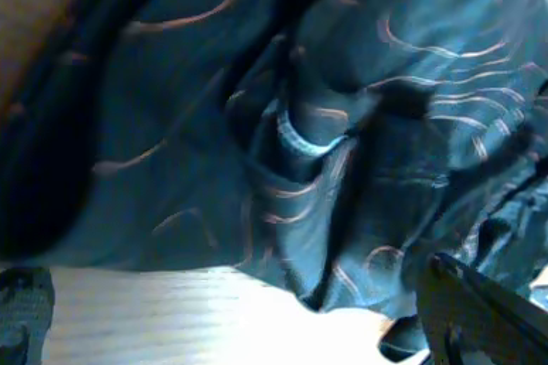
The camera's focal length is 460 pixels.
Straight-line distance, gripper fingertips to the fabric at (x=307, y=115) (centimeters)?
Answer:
3.9
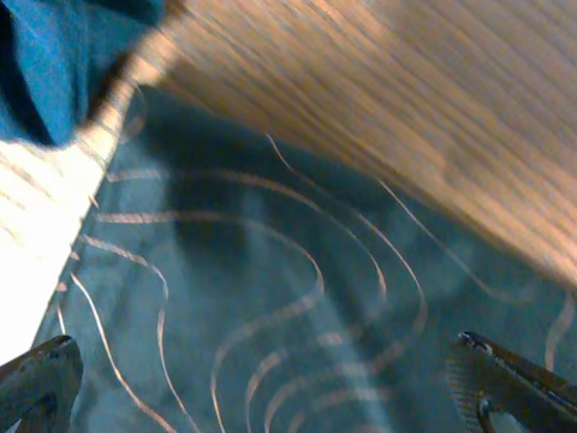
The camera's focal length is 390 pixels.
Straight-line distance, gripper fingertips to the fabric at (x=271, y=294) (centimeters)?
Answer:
4.8
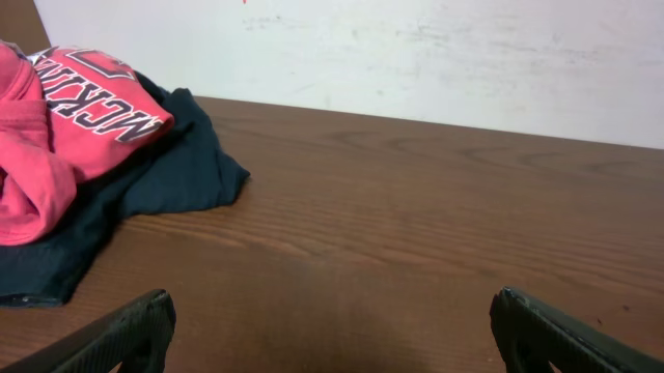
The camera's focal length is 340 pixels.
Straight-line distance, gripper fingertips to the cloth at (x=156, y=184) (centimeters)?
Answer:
30.8
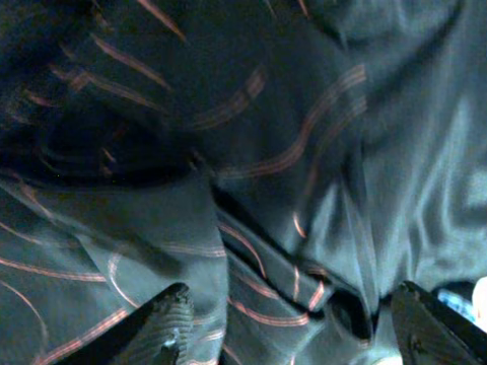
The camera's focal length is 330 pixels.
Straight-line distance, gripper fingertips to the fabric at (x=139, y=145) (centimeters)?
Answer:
6.6
